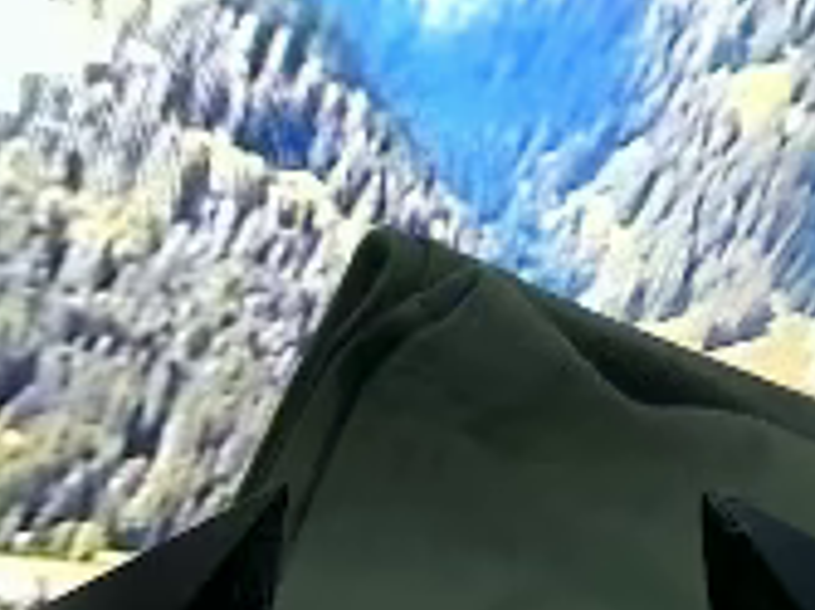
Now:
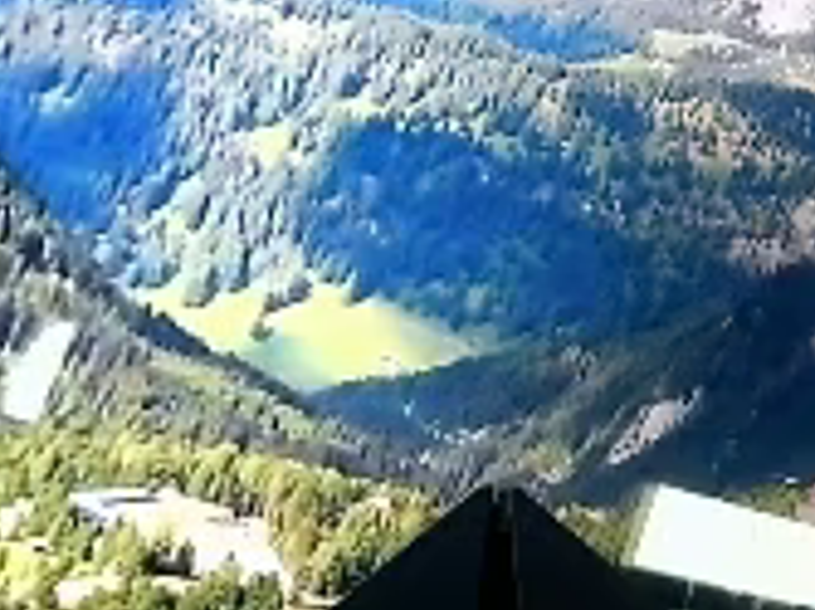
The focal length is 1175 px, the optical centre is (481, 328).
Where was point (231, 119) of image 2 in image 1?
[711, 51]
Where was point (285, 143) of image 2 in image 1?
[783, 95]
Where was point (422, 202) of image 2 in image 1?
out of view
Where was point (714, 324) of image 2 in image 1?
out of view
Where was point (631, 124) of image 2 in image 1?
out of view
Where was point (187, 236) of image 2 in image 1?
[614, 233]
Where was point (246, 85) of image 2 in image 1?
out of view
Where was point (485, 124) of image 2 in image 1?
out of view
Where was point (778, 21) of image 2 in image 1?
out of view
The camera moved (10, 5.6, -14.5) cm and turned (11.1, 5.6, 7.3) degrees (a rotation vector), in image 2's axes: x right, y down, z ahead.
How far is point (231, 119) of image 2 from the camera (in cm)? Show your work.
Same point in image 1: (711, 51)
Lens distortion: small
Without the rotation = (711, 51) rotated by (-11.1, -5.6, -7.3) degrees = (568, 267)
Shift in x = 568 - 231 = 337 px
Pixels from centre = 568 - 481 = 87 px
Depth = (focal length * move right - pixels from centre * move ahead) / shift = (1175 * 10 - 87 * (-14.5)) / 337 = (11750 - (-1261.5)) / 337 = 13011.5 / 337 = 38.6 cm
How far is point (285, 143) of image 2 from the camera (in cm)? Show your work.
Same point in image 1: (783, 95)
Lens distortion: small
Without the rotation = (783, 95) rotated by (-11.1, -5.6, -7.3) degrees = (642, 300)
Shift in x = 642 - 285 = 357 px
Pixels from centre = 642 - 481 = 161 px
Depth = (focal length * move right - pixels from centre * move ahead) / shift = (1175 * 10 - 161 * (-14.5)) / 357 = (11750 - (-2334.5)) / 357 = 14084.5 / 357 = 39.5 cm
